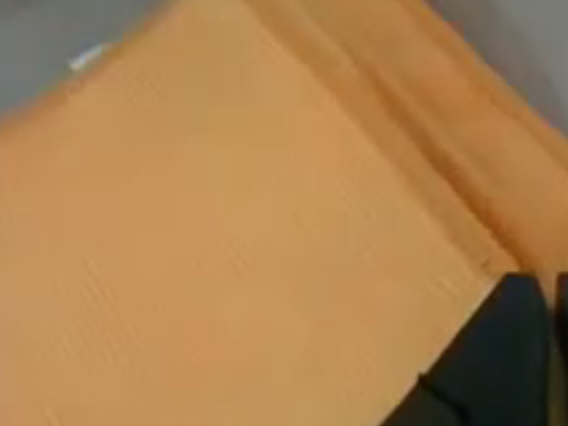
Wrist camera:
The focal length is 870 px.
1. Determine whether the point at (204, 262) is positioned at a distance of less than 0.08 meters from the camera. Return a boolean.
False
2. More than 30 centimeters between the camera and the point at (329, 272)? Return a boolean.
False
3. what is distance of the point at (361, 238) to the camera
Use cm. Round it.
It's 17 centimeters away.
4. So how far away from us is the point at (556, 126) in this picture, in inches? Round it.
Roughly 7 inches from the viewpoint.
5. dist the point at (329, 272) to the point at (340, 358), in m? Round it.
I get 0.02 meters.
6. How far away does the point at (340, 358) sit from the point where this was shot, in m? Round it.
Its depth is about 0.16 meters.
